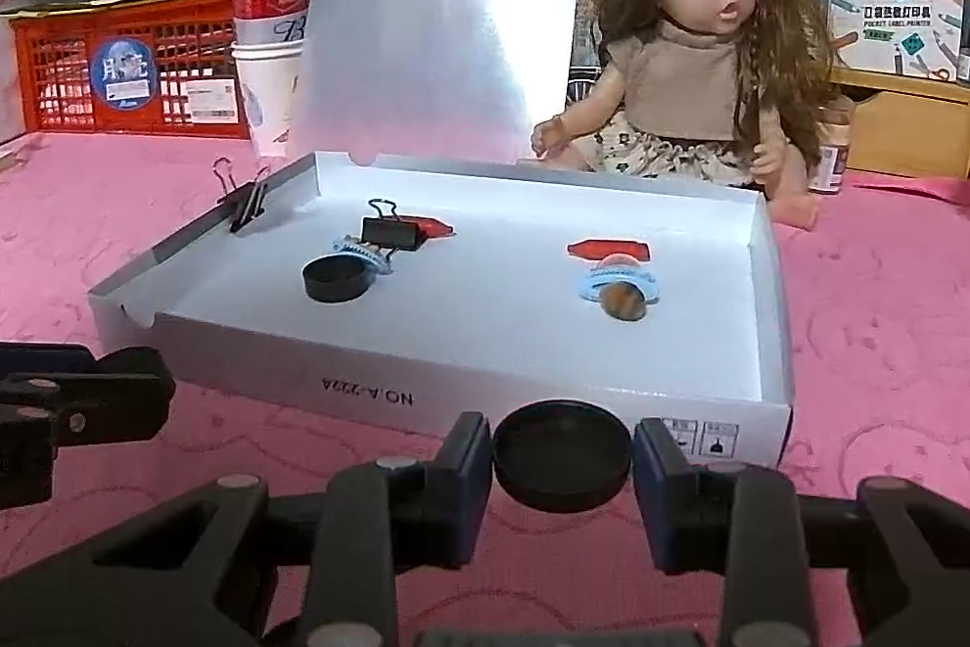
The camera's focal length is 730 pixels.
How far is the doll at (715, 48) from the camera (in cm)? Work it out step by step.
Real size ≈ 17.9 cm
Edge pixels: (596, 19), (829, 77)
Apparent size = sqrt((829 - 596)^2 + (77 - 19)^2) = 240 px
Depth = focal length * real size / apparent size = 730 * 17.9 / 240 = 54.4 cm
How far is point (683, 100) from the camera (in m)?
0.515
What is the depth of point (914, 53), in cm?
53.5
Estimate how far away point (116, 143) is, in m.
0.628
